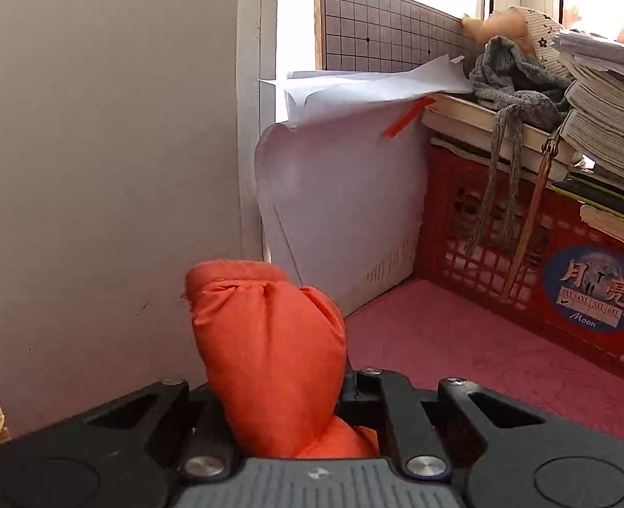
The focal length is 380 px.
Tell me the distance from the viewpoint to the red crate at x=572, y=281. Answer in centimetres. I'd estimate 28 centimetres.
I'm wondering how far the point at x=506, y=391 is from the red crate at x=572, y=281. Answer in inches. About 5 inches, straight-line.
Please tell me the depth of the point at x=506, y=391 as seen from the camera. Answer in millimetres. I'd estimate 246 millimetres.
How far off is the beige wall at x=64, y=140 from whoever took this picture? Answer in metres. I'd estimate 0.14 metres.
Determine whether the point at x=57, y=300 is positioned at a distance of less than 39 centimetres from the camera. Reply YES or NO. YES
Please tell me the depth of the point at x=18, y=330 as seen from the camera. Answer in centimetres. Around 15 centimetres.
